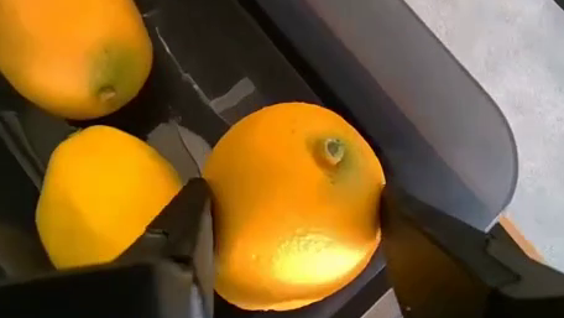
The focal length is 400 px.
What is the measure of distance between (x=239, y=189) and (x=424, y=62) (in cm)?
8.0

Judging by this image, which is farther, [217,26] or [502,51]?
[502,51]

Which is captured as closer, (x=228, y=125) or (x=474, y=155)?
(x=474, y=155)

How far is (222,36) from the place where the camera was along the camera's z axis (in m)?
0.191

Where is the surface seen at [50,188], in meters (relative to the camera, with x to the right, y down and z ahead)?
(-0.074, 0.009, 0.127)

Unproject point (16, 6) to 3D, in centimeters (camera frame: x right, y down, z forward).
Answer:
(-8.8, -5.0, 12.8)

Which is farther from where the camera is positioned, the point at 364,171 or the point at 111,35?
the point at 111,35

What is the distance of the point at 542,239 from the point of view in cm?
121.1

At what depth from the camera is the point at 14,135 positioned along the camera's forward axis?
0.169m

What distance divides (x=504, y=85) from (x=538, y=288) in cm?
142.0

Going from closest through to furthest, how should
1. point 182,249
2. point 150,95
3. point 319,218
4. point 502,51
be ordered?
point 182,249
point 319,218
point 150,95
point 502,51

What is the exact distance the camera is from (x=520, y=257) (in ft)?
0.216

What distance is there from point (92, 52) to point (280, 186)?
0.087 meters

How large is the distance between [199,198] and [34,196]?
11.3cm

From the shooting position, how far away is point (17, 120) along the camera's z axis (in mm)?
171

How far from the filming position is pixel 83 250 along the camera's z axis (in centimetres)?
12.0

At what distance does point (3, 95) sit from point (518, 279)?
7.83 inches

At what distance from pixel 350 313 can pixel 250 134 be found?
2.43 inches

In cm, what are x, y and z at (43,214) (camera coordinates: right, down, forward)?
(-7.6, 1.8, 12.7)

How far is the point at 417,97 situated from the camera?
0.141m

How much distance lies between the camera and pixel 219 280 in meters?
0.101

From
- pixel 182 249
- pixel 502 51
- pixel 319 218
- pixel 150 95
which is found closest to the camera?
pixel 182 249

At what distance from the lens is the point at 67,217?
0.400ft
